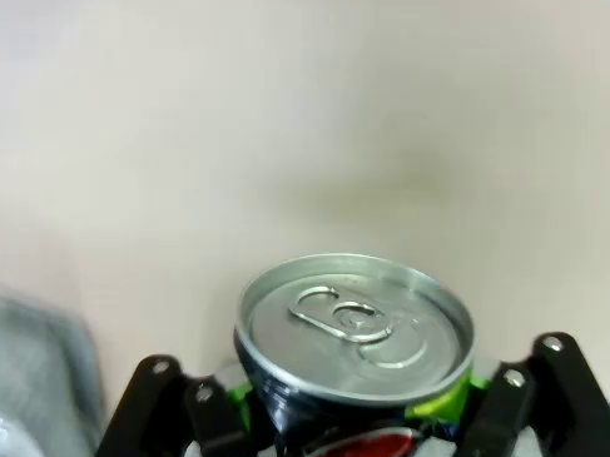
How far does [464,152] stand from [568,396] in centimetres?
16.9

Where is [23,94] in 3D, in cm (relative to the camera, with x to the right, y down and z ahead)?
(-18.2, -8.4, 24.6)

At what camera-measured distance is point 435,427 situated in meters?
0.108

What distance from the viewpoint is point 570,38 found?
204 mm

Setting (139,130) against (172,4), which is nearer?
(172,4)

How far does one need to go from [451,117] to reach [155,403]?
199 mm

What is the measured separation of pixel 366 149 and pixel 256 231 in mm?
80

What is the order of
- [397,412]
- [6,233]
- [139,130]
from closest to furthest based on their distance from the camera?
[397,412], [139,130], [6,233]

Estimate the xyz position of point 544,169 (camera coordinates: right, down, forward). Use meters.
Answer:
(0.137, -0.034, 0.236)

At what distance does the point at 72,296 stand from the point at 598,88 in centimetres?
37.2

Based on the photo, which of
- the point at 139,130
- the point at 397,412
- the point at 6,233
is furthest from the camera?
the point at 6,233

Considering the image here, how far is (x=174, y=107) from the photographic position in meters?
0.242

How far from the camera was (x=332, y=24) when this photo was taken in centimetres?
21.7

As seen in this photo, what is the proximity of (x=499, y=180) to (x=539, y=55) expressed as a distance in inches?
2.94

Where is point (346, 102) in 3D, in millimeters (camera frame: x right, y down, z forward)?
(21, -66, 233)

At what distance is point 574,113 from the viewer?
22.0 cm

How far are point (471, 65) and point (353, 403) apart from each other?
187 millimetres

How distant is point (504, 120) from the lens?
0.747ft

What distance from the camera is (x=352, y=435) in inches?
4.13

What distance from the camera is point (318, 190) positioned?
0.255m

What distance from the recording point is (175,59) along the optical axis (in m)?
0.231

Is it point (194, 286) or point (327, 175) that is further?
point (194, 286)

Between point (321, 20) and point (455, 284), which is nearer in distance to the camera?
point (321, 20)
